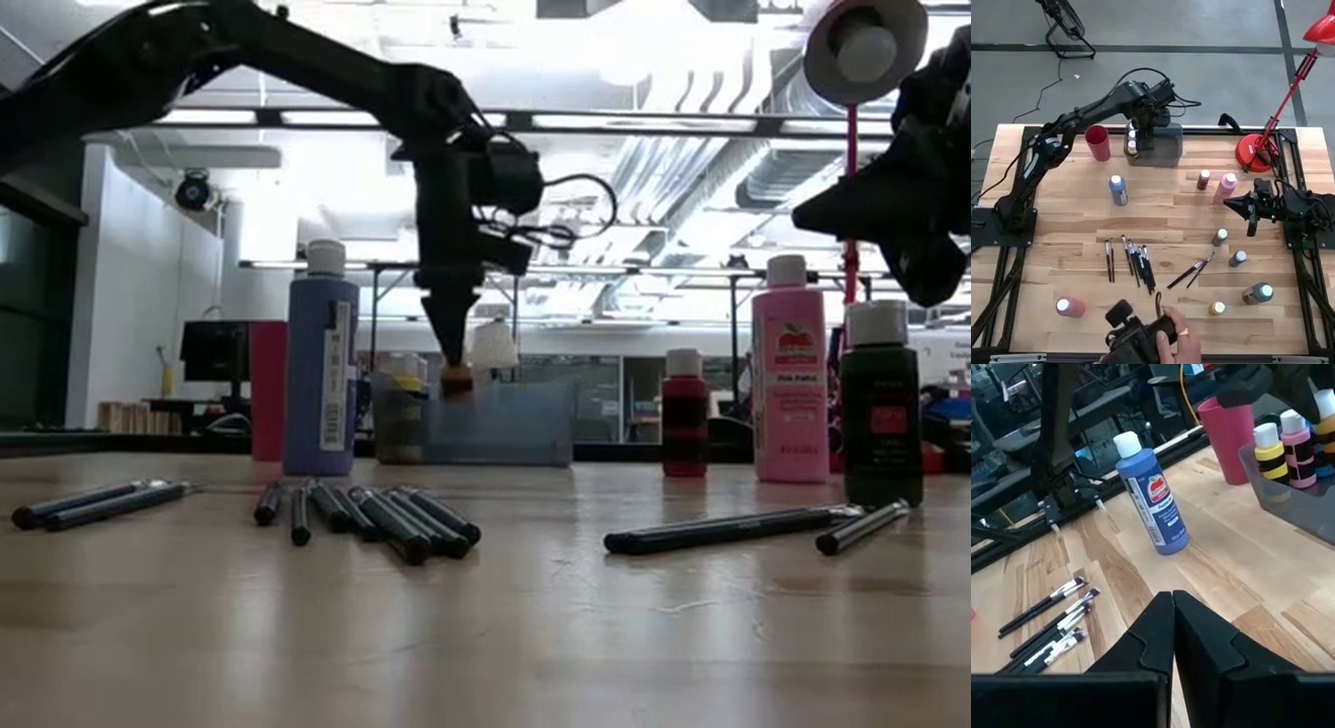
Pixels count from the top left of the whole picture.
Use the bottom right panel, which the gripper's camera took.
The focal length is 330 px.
<question>I need the approach-axis distance from the fingertips to the yellow bottle seen at column 1272, row 454. Answer in inches.</question>
<answer>12.5 inches</answer>
<question>Is the robot's tool lined up with the yellow bottle seen at column 1272, row 454, allowing 2 inches of error? (Y/N)</question>
<answer>N</answer>
